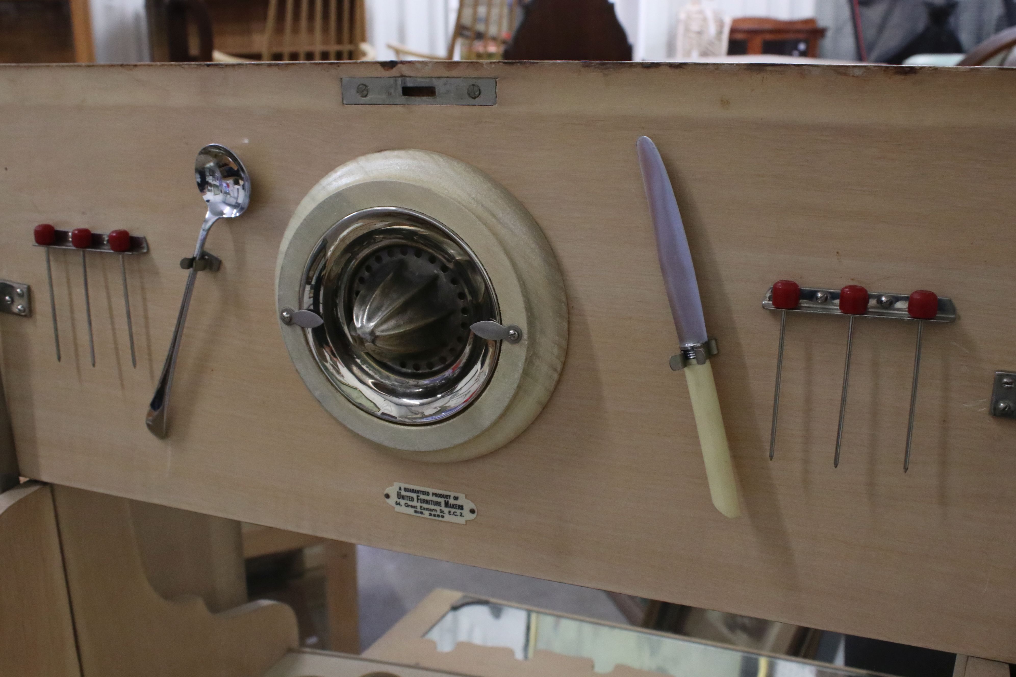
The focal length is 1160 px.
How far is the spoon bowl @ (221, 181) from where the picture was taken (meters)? 0.683 m
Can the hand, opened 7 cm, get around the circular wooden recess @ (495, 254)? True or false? False
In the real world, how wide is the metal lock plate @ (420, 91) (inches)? 0.6 in
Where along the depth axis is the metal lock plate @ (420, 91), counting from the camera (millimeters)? 636 mm
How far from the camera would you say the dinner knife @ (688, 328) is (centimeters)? 59.6 cm
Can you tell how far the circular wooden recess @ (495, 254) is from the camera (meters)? 0.626 m
